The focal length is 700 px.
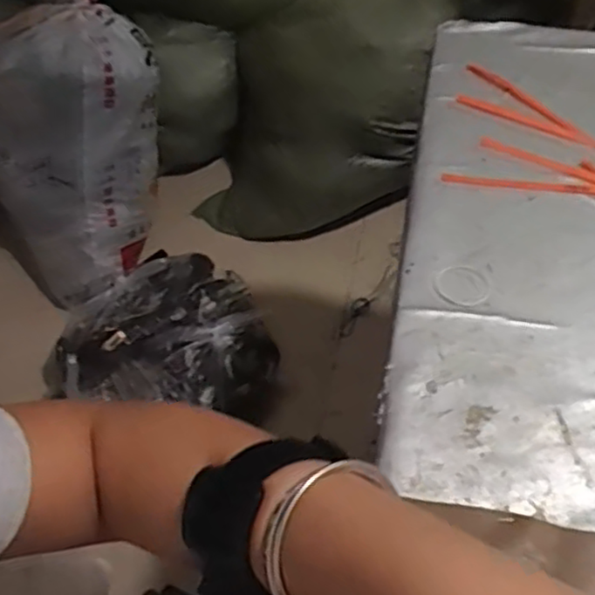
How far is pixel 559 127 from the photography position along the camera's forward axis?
64.8 centimetres

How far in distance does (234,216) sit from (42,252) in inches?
15.75

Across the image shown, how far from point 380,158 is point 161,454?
1.084m

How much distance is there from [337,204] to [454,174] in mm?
838

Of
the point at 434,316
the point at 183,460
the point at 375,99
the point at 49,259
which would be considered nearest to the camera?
the point at 183,460

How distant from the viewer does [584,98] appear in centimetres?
67.8

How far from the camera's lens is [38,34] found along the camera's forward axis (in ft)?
3.929

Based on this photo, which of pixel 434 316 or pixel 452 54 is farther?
pixel 452 54

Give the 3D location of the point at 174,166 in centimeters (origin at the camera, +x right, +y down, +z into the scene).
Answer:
(-28.7, -30.5, 160.8)

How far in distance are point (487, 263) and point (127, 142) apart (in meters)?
0.896

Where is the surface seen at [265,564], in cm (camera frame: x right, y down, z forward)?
(-1.2, 9.8, 26.4)

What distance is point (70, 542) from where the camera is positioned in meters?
0.335

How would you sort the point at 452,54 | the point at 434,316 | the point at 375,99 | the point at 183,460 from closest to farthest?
the point at 183,460 < the point at 434,316 < the point at 452,54 < the point at 375,99

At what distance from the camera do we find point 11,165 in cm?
127.4

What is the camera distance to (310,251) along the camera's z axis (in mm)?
1522

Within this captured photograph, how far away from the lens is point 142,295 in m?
1.254

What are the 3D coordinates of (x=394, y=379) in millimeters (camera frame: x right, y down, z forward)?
(67, 56, 485)

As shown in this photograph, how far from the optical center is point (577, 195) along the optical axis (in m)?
0.587

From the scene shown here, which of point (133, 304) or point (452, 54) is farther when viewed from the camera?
point (133, 304)

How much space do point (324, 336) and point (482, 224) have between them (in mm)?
825

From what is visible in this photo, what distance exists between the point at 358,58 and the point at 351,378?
61.3 centimetres

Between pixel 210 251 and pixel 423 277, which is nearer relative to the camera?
pixel 423 277

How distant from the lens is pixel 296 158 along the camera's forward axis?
137.0cm
